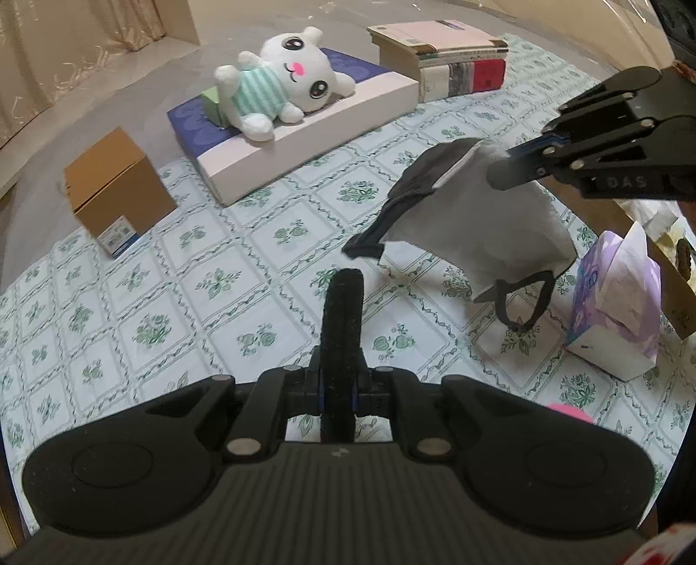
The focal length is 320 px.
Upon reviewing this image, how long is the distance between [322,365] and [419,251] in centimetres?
26.1

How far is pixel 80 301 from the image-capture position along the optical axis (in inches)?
13.31

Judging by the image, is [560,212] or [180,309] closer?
[180,309]

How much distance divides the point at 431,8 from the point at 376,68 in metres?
0.910

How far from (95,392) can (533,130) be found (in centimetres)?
74.4

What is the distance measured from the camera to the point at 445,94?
0.509 metres

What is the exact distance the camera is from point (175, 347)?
30.3 cm

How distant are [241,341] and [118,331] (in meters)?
0.163

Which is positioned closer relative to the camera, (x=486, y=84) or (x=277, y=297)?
(x=277, y=297)

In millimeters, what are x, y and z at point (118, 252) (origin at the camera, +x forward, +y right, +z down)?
(371, -305, -32)

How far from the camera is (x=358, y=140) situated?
0.450 metres

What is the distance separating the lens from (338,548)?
36 mm

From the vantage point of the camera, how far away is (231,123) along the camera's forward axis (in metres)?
0.376

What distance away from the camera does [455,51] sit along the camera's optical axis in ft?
1.464

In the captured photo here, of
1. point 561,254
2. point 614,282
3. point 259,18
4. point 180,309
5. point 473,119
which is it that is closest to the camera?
point 561,254

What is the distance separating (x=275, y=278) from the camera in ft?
1.116

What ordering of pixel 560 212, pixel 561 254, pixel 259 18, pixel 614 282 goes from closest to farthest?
pixel 561 254 < pixel 614 282 < pixel 560 212 < pixel 259 18

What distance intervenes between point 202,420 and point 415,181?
17.9 cm

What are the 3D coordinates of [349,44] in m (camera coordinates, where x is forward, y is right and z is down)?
(0.687, 0.025, -0.596)

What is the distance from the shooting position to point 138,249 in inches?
14.85

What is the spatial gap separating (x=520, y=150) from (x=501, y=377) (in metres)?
0.205

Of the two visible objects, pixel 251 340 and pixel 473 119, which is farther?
pixel 473 119

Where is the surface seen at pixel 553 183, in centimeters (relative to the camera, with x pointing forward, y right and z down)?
(37.0, 29.6, -12.8)
